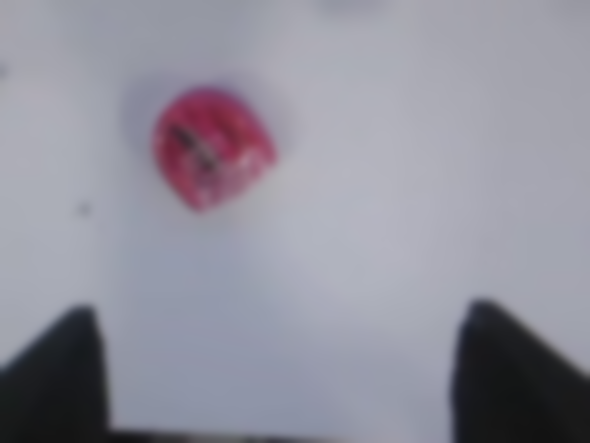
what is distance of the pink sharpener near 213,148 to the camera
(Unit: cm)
I'd say 24.8 centimetres.
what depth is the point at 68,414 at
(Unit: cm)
I'd estimate 10.2 centimetres.
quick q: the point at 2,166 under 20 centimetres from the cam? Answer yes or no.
No.
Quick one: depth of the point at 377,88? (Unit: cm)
The depth is 25.4 centimetres.
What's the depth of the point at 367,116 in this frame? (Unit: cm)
About 25.8 centimetres.
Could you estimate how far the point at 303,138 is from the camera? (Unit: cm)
Depth: 26.2 centimetres.
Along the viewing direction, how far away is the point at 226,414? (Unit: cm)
Maybe 30.2 centimetres.
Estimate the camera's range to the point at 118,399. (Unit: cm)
30.1 centimetres, roughly.
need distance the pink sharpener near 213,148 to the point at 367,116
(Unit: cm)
About 5.7 centimetres, straight-line.
